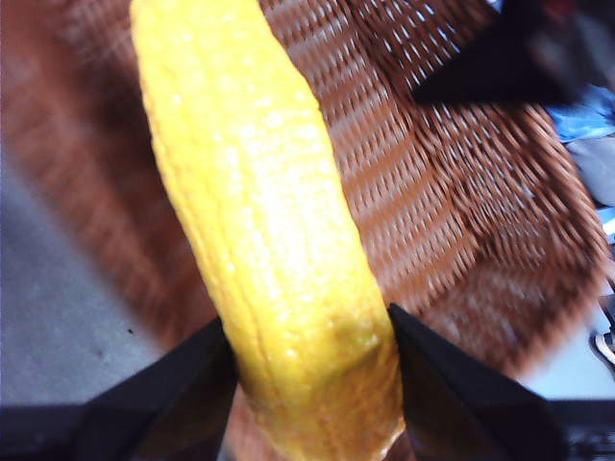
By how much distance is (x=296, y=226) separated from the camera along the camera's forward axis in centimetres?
12.3

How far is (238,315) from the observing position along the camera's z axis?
0.409ft

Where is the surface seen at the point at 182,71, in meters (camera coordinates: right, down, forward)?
(-0.034, -0.041, 0.113)

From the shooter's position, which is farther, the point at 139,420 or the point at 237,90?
the point at 237,90

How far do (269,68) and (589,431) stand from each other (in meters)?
0.111

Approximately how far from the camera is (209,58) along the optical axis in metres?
0.115

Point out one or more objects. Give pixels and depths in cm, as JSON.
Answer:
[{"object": "bright yellow corn cob", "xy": [270, 241], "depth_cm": 12.0}]

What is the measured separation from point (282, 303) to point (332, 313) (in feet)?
0.051

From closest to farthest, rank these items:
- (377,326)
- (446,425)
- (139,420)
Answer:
(139,420) < (446,425) < (377,326)

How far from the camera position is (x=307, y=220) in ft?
0.408

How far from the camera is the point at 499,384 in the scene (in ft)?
0.347

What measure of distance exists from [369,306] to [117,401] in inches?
2.83

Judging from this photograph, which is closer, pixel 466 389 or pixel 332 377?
pixel 466 389

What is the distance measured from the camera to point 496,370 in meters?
0.110

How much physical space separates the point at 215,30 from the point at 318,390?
105 millimetres

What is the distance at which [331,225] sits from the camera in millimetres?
128

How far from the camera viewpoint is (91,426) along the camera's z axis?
0.090m

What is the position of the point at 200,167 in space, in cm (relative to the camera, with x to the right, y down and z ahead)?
(-3.0, -1.7, 11.5)
